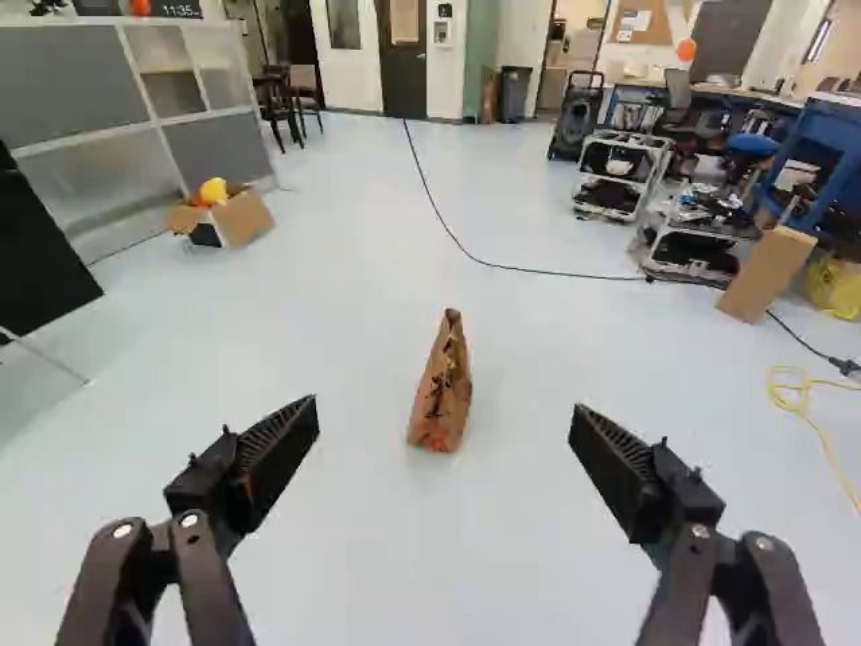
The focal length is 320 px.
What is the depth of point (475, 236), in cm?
238.4
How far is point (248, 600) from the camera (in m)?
0.768
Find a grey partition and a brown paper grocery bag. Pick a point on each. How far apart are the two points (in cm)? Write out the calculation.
Grey partition: pixel (80, 167), depth ≈ 174.6 cm
Brown paper grocery bag: pixel (443, 393), depth ≈ 97.3 cm
Difference across the image ≈ 234.5 cm
Depth difference = 174.6 - 97.3 = 77.3 cm
Total distance = √(difference across the image² + depth difference²) = √(234.5² + 77.3²) = 246.9 cm
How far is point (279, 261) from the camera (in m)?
2.045
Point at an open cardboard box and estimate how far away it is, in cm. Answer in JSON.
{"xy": [244, 220], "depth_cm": 213.3}
